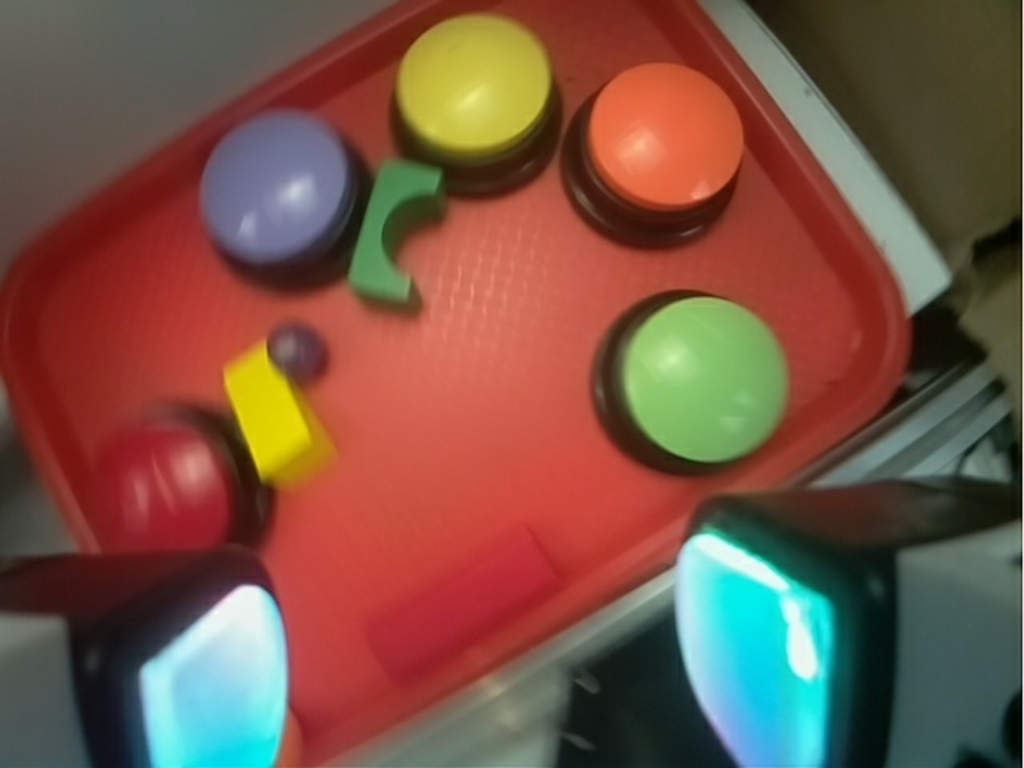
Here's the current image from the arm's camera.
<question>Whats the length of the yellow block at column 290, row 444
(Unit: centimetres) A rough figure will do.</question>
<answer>About 7 cm</answer>
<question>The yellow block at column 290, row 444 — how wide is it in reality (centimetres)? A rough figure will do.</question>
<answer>About 3 cm</answer>
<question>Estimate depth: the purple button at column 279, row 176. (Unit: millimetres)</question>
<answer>About 233 mm</answer>
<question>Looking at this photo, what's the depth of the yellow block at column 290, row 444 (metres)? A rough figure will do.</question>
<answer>About 0.24 m</answer>
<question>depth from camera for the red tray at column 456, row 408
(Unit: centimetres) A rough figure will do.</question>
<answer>About 26 cm</answer>
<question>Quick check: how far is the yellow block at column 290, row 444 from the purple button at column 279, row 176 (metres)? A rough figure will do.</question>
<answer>About 0.12 m</answer>
